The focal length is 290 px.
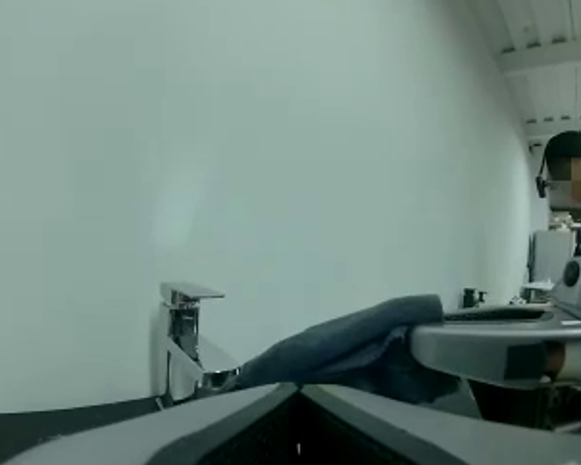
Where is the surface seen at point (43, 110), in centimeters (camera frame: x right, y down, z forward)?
(-28.9, -14.7, 26.8)

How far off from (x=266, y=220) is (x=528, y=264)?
4000 millimetres

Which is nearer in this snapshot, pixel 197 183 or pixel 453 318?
pixel 453 318

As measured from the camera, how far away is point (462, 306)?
121.9 centimetres

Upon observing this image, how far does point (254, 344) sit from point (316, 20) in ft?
2.243

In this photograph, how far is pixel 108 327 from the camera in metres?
0.324

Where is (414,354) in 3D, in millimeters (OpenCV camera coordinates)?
(73, 71, 153)

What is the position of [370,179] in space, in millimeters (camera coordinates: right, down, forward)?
(194, -130, 688)

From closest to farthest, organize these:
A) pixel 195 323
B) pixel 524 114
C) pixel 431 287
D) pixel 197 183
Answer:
pixel 195 323 < pixel 197 183 < pixel 431 287 < pixel 524 114

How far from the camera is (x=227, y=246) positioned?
44.3 centimetres

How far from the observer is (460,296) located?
1188 mm

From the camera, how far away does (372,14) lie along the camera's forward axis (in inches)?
28.06

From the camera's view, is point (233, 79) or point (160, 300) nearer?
point (160, 300)

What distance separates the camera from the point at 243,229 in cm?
46.1

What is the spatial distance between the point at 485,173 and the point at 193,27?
1669mm

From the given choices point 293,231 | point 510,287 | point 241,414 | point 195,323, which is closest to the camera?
point 241,414

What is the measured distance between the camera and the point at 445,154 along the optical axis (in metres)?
1.029

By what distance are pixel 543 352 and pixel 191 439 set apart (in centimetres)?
16.0

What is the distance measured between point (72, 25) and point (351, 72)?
0.572 metres

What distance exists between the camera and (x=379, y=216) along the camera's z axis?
718mm

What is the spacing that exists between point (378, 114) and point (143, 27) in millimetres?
575

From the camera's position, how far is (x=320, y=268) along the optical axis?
0.578m

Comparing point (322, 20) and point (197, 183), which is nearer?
point (197, 183)
